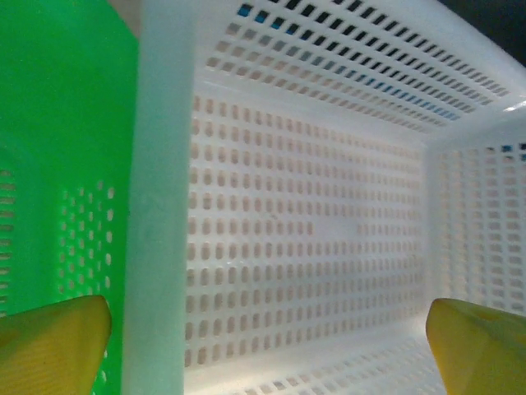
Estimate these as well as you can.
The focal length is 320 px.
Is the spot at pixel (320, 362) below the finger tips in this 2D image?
yes
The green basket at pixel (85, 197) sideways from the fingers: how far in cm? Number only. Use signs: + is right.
-9.5
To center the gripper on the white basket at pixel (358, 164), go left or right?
right
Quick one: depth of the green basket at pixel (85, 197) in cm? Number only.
16.4
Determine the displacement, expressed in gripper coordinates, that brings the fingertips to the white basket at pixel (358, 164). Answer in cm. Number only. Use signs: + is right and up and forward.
8.1, -3.2, 20.4
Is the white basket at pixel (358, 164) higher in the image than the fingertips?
yes
